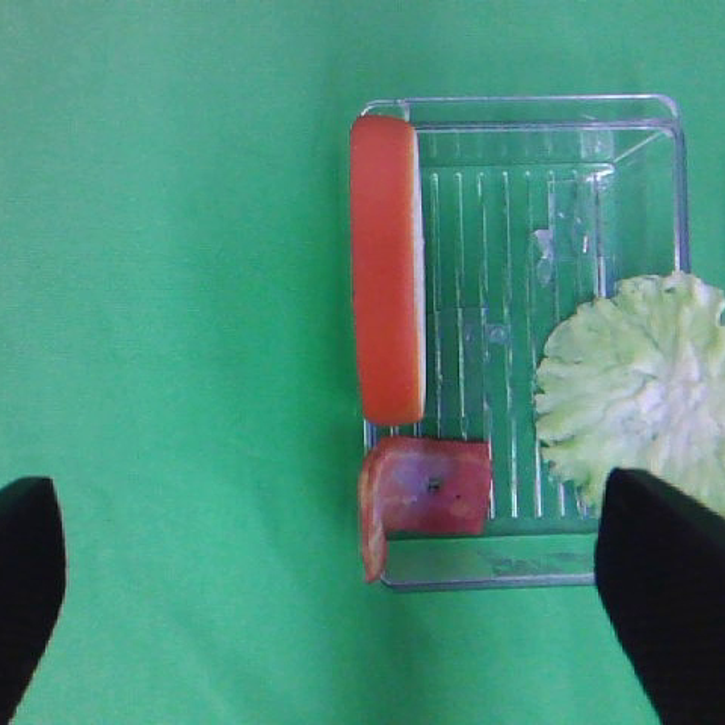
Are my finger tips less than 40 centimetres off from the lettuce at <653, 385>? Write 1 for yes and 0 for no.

1

